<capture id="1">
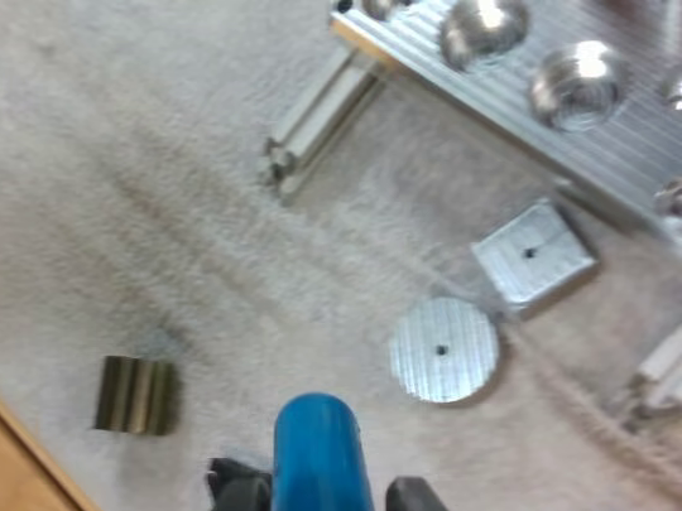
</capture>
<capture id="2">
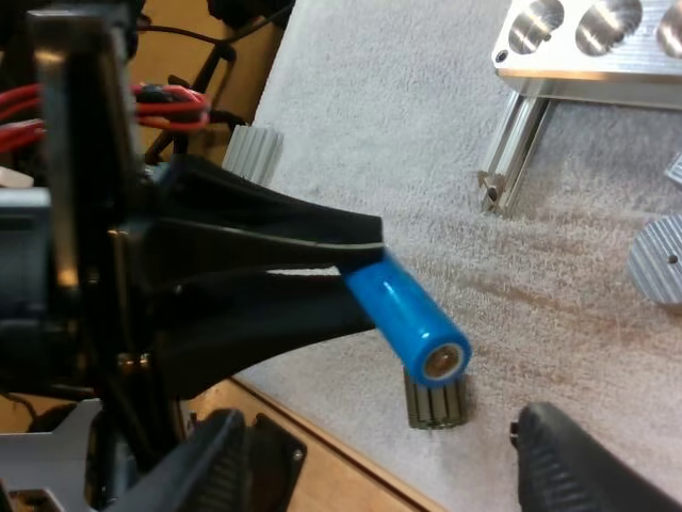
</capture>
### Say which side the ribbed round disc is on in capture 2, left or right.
right

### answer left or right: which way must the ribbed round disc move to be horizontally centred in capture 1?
left

